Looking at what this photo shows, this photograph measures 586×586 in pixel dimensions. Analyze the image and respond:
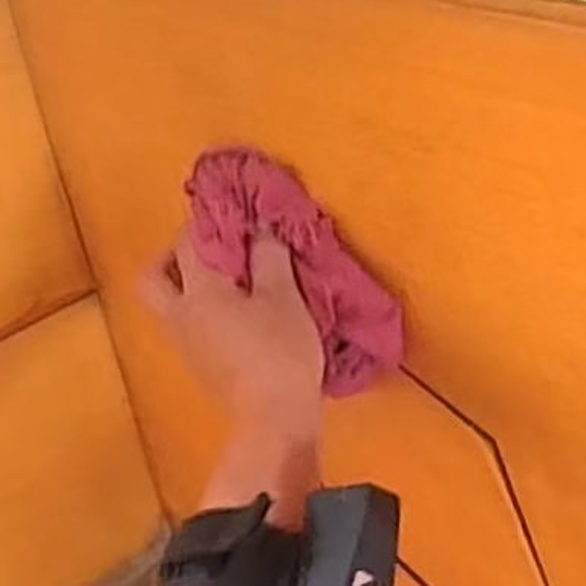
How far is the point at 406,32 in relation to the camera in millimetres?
394

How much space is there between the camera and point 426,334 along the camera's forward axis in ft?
1.581

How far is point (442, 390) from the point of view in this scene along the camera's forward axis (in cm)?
49.3

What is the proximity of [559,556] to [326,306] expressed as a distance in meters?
0.174

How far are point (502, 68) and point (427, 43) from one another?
3.6 centimetres

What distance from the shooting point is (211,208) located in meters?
0.502

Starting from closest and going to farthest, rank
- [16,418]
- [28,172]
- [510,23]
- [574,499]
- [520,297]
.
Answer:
[510,23] < [520,297] < [574,499] < [28,172] < [16,418]

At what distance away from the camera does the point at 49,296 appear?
2.443 ft

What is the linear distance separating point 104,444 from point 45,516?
79 mm

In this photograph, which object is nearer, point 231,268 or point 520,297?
point 520,297

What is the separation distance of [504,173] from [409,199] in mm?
57

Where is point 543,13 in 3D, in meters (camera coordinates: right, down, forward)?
(0.090, -0.101, 0.340)

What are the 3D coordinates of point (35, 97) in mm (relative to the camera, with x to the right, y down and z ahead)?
(-185, -141, 688)

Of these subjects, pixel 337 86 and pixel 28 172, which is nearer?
pixel 337 86

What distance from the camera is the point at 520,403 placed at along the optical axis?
0.455m

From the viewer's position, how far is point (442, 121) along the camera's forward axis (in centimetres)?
40.8

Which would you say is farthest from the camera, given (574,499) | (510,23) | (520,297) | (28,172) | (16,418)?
(16,418)

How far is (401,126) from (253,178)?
10.8 cm

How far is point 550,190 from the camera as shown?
387 mm

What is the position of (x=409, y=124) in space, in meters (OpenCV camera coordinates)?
(0.051, -0.075, 0.422)

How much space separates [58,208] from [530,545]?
41.9 centimetres

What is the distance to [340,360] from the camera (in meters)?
0.504

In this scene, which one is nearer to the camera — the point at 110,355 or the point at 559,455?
the point at 559,455
